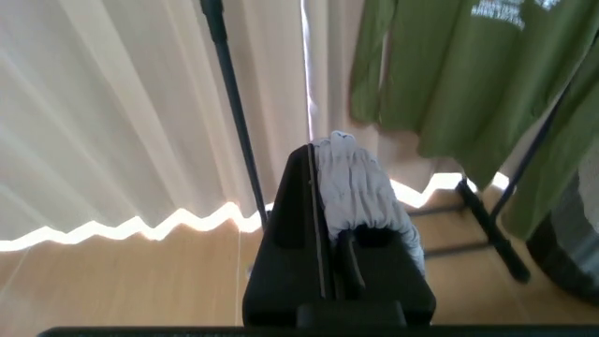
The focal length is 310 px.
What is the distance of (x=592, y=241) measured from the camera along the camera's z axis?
0.71 metres

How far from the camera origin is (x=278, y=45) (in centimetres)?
72.2

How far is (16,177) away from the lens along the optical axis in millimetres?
959

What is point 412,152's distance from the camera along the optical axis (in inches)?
38.17

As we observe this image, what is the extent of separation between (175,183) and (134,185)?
0.14 metres

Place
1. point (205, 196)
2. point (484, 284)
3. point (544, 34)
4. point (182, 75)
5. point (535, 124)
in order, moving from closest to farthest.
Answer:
point (544, 34) < point (535, 124) < point (182, 75) < point (484, 284) < point (205, 196)

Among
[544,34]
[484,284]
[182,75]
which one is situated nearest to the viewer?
[544,34]

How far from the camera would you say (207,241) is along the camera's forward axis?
1173mm

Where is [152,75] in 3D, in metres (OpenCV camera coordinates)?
(-0.347, -0.229, 0.746)

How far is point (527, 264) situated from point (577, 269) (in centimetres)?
15.0

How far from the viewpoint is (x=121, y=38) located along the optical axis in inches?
25.97

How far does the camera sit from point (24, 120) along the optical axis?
81.2 centimetres

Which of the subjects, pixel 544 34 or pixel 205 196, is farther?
pixel 205 196

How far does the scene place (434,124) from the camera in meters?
0.71

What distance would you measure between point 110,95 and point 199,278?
65.3 cm

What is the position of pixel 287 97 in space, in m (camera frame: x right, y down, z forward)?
(-0.019, -0.192, 0.824)

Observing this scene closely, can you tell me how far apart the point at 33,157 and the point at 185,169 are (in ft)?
1.42

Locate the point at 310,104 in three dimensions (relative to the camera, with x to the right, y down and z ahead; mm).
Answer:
(41, -174, 821)

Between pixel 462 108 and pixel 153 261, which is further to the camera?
pixel 153 261

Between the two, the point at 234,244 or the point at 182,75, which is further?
the point at 234,244

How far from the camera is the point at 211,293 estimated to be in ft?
3.38

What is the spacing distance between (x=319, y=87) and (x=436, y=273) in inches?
26.90

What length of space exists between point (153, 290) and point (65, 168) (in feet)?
1.60
